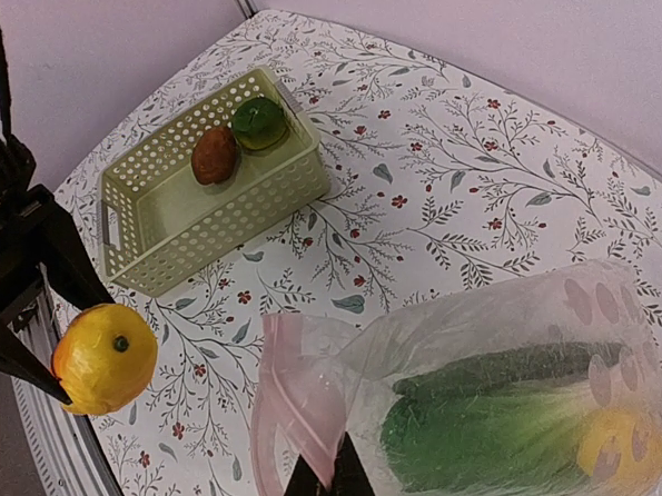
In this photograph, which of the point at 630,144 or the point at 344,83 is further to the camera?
the point at 344,83

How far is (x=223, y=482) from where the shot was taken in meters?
0.319

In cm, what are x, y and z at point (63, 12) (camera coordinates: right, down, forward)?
(-52.1, -46.5, 51.5)

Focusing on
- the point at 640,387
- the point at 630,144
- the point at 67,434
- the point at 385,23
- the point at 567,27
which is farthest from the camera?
the point at 385,23

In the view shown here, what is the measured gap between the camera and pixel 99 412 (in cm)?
14.6

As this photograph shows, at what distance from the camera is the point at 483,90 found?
453 mm

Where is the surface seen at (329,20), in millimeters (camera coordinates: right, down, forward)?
(0, -437, 641)

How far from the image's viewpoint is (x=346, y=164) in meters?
0.456

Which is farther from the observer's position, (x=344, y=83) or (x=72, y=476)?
(x=344, y=83)

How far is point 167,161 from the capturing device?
52.2 centimetres

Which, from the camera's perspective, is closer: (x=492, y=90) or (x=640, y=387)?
(x=640, y=387)

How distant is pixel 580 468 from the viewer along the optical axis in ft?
0.685

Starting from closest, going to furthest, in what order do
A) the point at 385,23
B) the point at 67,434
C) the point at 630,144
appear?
the point at 630,144 < the point at 67,434 < the point at 385,23

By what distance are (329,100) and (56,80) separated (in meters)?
0.579

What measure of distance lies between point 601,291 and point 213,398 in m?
0.405

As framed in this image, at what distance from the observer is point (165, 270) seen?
0.410 meters

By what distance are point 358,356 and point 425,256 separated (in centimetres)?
11.9

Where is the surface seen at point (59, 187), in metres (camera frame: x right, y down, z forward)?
(-0.588, -0.133, 0.671)

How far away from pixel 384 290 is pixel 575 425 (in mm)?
217

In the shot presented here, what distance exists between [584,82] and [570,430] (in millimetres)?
380

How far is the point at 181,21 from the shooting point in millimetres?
707

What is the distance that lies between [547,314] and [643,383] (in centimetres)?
11.2

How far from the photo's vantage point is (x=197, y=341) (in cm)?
40.1
